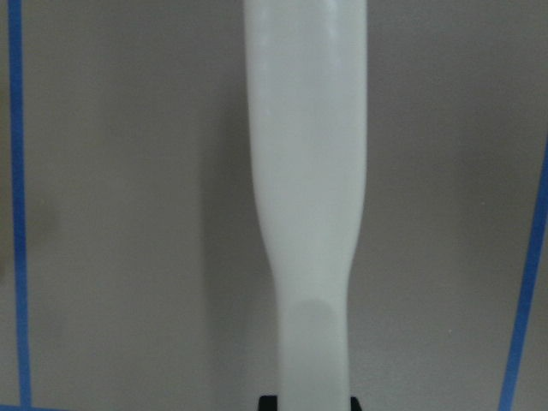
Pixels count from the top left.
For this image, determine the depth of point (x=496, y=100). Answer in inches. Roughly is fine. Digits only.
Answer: 11
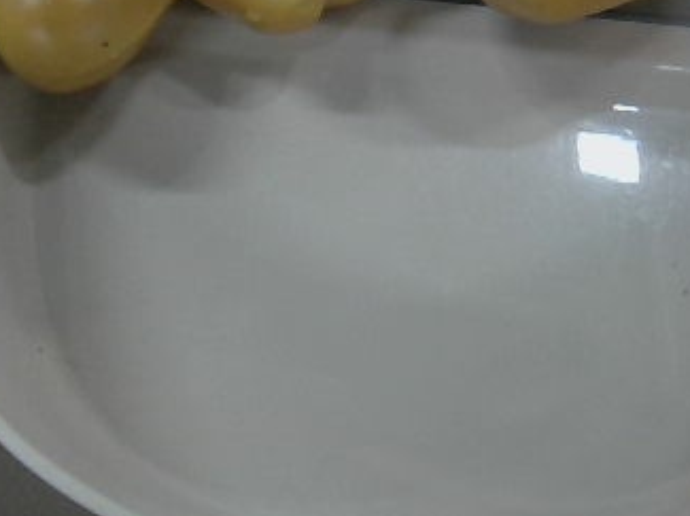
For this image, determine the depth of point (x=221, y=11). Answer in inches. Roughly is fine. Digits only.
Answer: 10
